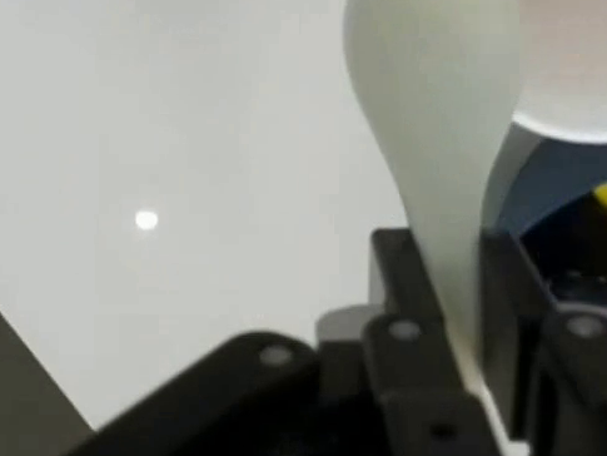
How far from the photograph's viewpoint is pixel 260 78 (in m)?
0.39

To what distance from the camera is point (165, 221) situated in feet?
1.48

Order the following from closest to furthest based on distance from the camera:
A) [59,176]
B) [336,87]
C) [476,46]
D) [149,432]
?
1. [149,432]
2. [476,46]
3. [336,87]
4. [59,176]

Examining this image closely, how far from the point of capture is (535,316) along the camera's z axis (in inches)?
5.31

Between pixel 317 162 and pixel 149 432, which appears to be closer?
pixel 149 432

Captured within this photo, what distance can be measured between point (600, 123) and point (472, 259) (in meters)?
0.10

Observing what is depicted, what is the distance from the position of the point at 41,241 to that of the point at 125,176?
64 millimetres

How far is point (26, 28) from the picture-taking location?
1.192 feet

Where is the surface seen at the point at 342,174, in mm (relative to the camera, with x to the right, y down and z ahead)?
(18, -25, 433)

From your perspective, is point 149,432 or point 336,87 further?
point 336,87

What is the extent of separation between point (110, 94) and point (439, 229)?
257mm

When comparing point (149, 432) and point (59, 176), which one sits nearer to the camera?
point (149, 432)

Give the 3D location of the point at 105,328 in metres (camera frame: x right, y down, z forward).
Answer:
(-0.110, 0.056, 0.513)

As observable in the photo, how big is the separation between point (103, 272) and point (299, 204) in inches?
4.41

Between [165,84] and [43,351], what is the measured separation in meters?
0.21

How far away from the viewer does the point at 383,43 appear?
17.6cm

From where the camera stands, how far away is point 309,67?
0.38 m

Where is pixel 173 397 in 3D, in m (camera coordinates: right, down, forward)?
(-0.015, 0.020, 0.110)

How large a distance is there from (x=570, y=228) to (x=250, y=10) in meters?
0.17

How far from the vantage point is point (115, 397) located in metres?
0.56

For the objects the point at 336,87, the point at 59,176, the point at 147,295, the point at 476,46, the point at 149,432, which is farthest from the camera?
the point at 147,295

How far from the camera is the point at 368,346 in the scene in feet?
0.41

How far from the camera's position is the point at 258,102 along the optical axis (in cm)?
39.8
